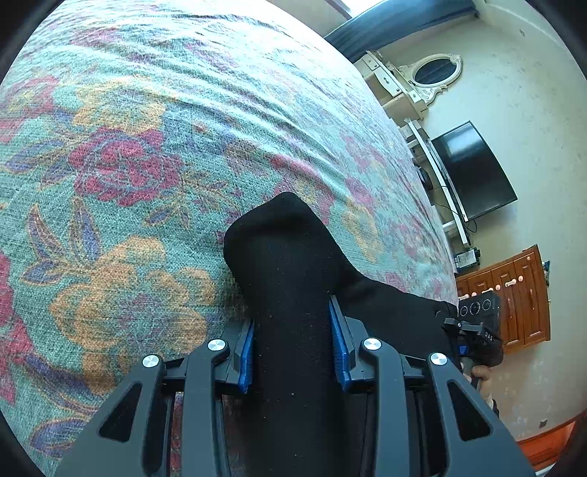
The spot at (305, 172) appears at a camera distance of 19.6 cm.
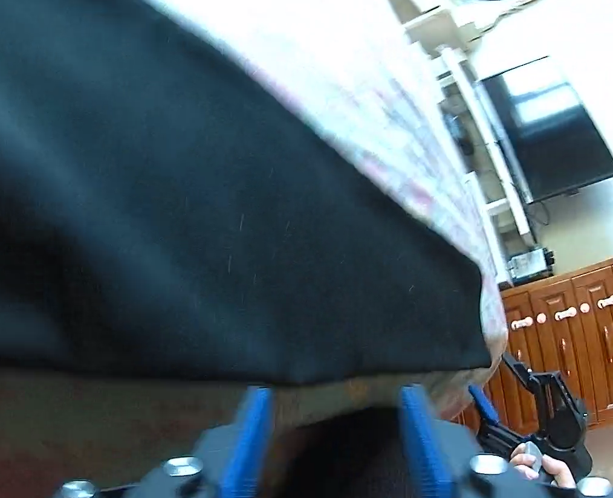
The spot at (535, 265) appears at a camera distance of 138.4 cm.
